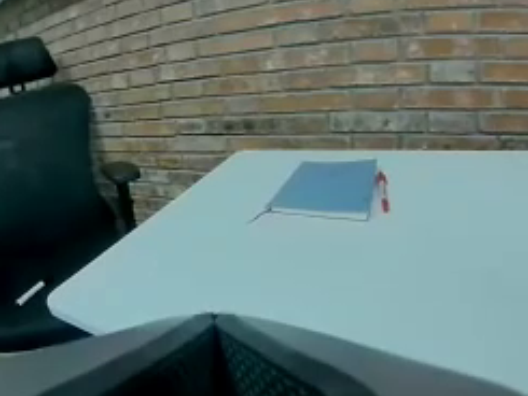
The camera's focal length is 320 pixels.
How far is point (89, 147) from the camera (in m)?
1.19
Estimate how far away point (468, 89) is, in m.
0.65
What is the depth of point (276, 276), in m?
0.34
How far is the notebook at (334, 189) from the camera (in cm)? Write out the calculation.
Real size ≈ 15.5 cm
Edge pixels: (279, 189), (373, 189)
Size in pixels = 373 - 279 = 94 px
Distance from the camera = focal length · real size / size in pixels = 320 · 15.5 / 94 = 52.8 cm
